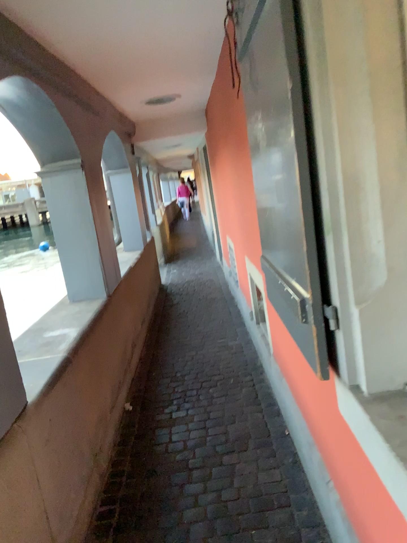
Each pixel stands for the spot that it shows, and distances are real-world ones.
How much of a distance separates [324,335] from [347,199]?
0.39 m

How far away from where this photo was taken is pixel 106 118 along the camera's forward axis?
3.89 metres

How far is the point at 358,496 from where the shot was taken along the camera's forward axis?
126cm

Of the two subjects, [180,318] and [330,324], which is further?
[180,318]

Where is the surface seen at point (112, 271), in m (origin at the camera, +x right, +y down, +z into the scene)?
(-0.69, 0.05, 3.44)

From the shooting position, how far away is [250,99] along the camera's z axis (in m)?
1.68

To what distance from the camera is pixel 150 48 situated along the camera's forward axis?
258 centimetres

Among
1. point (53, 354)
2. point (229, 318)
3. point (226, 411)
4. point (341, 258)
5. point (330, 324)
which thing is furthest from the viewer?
point (229, 318)

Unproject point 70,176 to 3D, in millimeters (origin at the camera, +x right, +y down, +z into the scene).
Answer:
(-881, -595, 2998)

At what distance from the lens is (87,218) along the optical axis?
310 cm

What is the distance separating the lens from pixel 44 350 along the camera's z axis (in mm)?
2152

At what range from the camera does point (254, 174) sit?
156cm

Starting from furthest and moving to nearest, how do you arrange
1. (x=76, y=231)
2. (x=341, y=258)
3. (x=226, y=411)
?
(x=76, y=231) > (x=226, y=411) > (x=341, y=258)

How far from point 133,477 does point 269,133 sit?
1828mm

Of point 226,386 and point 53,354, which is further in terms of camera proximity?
point 226,386

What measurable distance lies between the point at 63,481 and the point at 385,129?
5.53ft

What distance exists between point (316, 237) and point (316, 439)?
97 cm

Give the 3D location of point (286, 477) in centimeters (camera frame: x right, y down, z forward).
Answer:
(39, 99, 210)

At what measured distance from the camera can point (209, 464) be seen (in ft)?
7.46

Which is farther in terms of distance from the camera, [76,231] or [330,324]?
[76,231]

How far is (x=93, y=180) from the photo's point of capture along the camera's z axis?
3.14 m

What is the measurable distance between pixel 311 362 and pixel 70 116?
2.18 metres

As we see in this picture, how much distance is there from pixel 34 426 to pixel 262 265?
104 centimetres
